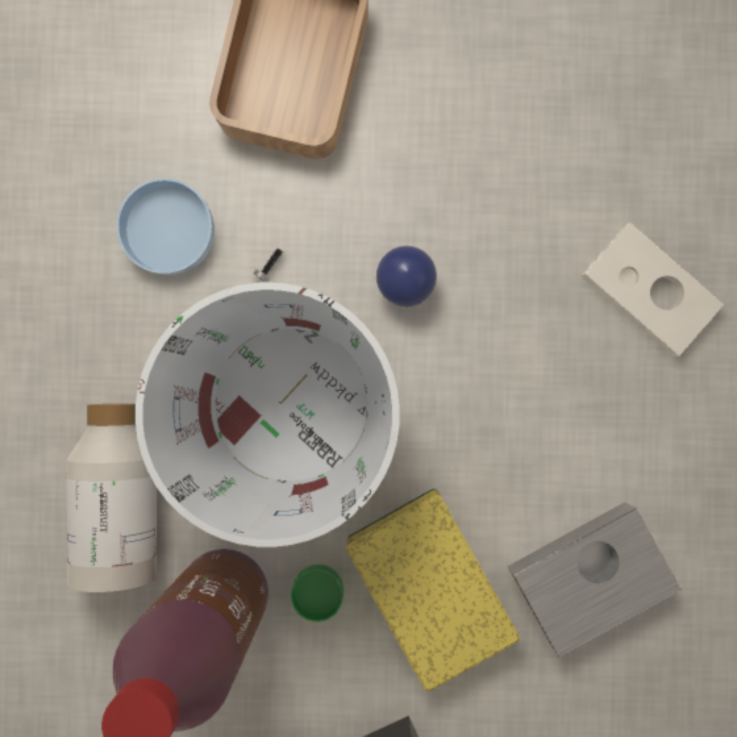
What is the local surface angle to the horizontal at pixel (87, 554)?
14°
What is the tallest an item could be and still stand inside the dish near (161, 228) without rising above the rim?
0.013 m
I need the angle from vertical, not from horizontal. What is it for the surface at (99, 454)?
57°
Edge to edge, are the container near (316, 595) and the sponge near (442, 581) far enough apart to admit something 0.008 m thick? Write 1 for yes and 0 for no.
1
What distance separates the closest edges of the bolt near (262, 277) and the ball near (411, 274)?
0.065 m
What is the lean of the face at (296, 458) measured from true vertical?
90°
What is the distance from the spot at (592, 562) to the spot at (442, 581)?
0.107 m
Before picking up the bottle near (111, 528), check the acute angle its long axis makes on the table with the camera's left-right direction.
90°
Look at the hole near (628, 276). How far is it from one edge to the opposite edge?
0.013 m
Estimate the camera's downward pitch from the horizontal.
90°
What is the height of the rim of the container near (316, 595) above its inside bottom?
0.011 m
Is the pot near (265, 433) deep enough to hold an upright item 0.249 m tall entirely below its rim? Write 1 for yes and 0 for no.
0
